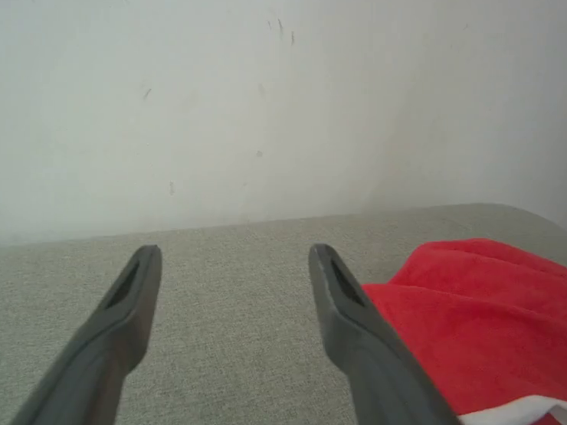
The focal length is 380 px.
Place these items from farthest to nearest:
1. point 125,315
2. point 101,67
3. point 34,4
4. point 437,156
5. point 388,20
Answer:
point 437,156 > point 388,20 > point 101,67 > point 34,4 > point 125,315

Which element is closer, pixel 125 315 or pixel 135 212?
pixel 125 315

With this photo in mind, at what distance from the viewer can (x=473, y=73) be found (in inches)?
24.09

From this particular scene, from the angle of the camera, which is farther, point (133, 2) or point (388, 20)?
point (388, 20)

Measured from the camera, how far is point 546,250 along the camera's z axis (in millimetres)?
493

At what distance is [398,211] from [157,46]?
375 millimetres

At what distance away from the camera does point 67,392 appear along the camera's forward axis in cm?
5.8

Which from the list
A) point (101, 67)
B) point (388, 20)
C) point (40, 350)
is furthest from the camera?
point (388, 20)

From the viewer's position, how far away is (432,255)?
315 millimetres

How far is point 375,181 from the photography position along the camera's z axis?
65.1cm

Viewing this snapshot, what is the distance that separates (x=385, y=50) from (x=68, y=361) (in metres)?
0.558

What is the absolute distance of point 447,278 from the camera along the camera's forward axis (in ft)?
0.982

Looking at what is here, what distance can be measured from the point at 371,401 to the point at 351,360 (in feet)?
0.033

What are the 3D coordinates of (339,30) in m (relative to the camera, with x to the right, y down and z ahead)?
(0.073, -0.237, 0.489)

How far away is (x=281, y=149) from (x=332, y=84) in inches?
4.48

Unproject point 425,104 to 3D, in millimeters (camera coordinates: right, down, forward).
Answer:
(222, -169, 606)

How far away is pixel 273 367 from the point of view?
25.6 centimetres

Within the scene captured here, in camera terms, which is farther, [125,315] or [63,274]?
[63,274]

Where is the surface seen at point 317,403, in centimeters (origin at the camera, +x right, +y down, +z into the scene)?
(2.1, 11.7, 23.8)

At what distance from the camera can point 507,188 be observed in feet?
2.614

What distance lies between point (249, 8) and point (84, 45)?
0.191 m

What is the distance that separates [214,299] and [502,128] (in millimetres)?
633

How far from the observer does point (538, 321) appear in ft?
0.875
